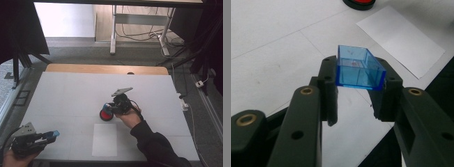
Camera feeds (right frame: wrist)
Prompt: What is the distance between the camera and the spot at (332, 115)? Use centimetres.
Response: 8.9 centimetres

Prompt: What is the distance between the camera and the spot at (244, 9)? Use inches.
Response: 9.4 inches

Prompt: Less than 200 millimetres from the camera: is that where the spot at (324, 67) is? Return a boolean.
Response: true

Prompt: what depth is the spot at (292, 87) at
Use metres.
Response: 0.192 metres

